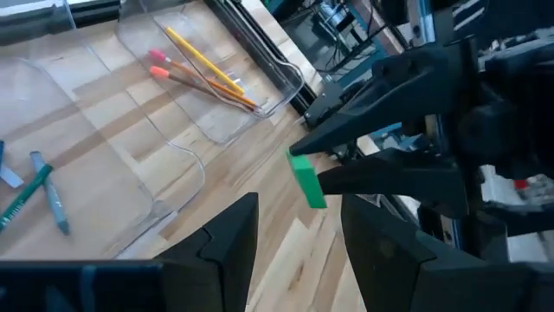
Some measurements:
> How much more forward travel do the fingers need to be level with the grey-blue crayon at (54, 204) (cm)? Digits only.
14.2
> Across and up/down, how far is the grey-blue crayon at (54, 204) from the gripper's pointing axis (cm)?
left by 22.9, down by 7.9
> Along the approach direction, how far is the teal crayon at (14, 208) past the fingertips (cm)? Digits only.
12.3
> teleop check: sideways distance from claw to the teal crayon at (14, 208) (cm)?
left by 25.0
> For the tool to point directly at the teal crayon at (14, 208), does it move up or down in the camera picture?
down
